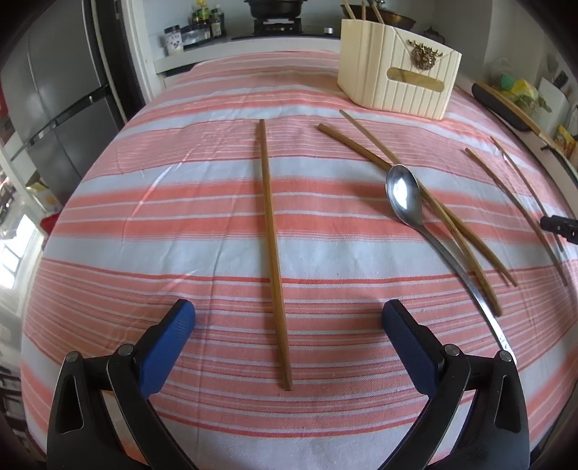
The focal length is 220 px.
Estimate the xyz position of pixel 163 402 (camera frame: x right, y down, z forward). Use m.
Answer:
(-0.063, 0.083, 0.078)

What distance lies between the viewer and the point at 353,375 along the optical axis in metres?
0.089

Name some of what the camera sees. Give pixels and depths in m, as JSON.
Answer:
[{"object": "striped cloth", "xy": [181, 217], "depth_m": 0.146}, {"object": "chopstick", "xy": [273, 250], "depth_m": 0.129}]

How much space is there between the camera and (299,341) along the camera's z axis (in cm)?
10.0

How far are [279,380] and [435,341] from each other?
0.070m

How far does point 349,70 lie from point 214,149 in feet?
0.751

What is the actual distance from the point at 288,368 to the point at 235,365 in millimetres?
25

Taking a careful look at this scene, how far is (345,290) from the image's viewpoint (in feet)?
0.378

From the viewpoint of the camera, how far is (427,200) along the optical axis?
14.9 cm

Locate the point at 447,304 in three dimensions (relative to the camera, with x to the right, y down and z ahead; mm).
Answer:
(98, 40, 106)

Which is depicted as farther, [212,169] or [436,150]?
[436,150]

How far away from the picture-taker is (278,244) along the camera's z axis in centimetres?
13.2

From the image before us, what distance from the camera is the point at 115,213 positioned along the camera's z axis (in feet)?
0.491

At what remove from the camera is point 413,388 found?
81 mm

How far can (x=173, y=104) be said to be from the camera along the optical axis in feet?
0.895

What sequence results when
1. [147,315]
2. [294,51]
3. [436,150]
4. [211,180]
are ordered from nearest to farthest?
1. [147,315]
2. [211,180]
3. [436,150]
4. [294,51]

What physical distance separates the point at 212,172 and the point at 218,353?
0.450ft

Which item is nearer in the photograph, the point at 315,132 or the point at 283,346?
the point at 283,346
